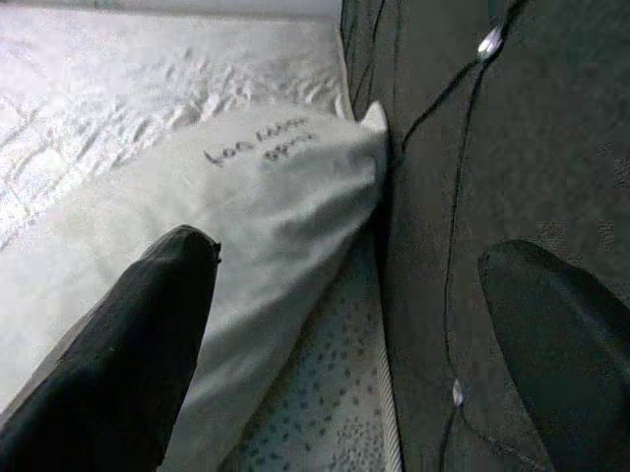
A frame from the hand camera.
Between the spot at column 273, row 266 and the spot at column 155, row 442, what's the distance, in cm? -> 29.0
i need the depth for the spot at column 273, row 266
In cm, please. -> 35.9
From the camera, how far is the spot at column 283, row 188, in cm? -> 40.4
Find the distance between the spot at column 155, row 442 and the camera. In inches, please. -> 2.7
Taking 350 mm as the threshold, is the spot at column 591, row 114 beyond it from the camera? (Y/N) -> N.
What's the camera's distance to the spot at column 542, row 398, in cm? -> 7.9
